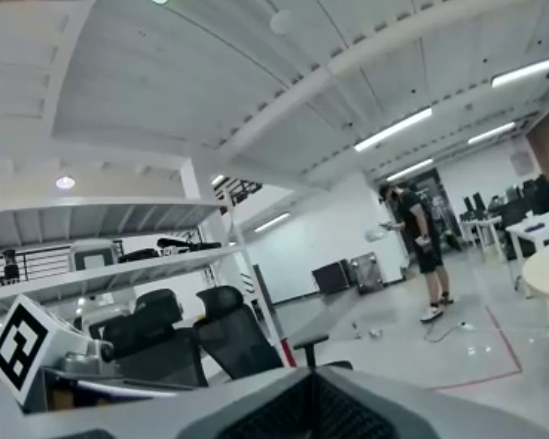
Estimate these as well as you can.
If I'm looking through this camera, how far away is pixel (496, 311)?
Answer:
1.4 m
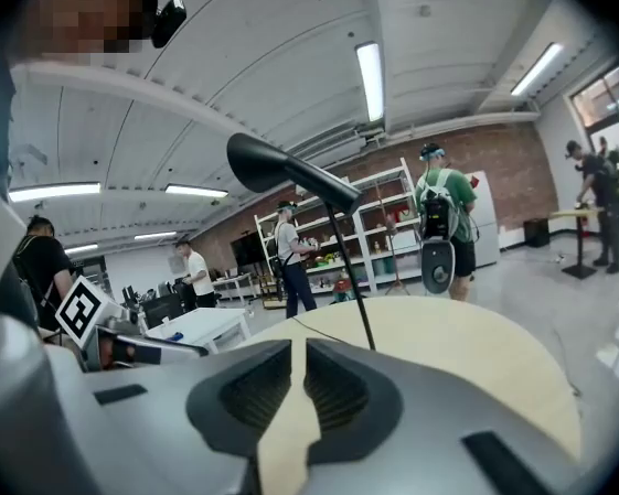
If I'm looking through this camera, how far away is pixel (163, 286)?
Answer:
2.9 m
